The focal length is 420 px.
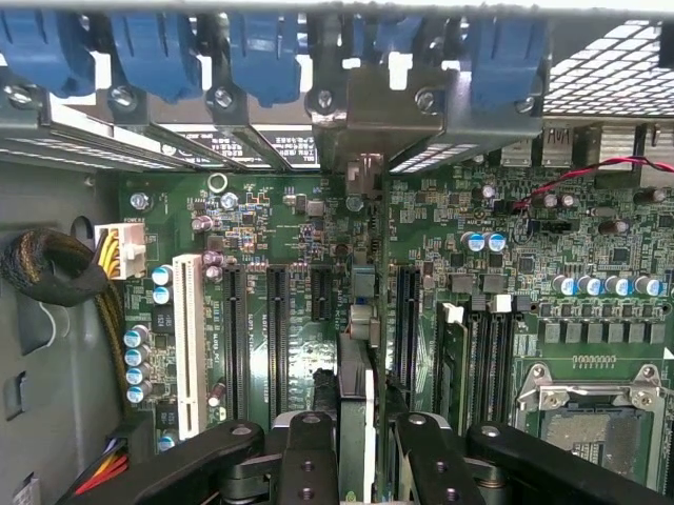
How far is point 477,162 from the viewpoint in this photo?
187mm

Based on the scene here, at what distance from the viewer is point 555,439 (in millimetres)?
208

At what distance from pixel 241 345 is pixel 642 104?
0.188m

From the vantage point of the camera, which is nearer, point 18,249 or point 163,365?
point 18,249

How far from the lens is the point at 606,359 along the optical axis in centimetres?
20.5

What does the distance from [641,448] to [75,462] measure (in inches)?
10.62

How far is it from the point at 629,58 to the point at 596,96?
37 millimetres

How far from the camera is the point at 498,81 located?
0.242 feet

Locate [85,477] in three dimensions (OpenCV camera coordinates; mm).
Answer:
(-101, 89, 165)

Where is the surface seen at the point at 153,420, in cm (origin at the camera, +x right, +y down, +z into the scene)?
(-8.9, 8.0, 20.1)

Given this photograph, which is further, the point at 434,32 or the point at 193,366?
the point at 193,366

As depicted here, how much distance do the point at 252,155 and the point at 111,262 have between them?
0.078 metres

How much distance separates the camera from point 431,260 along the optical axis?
0.198 metres

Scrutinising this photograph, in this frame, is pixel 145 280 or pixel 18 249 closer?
pixel 18 249

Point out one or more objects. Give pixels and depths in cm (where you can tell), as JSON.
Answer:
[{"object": "processor socket", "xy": [589, 421], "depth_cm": 20.6}, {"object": "green motherboard", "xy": [285, 222], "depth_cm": 19.5}, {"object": "gpu", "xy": [357, 391]}]

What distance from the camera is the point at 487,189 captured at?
0.608 ft

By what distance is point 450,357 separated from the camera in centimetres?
19.2

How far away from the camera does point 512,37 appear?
68 mm
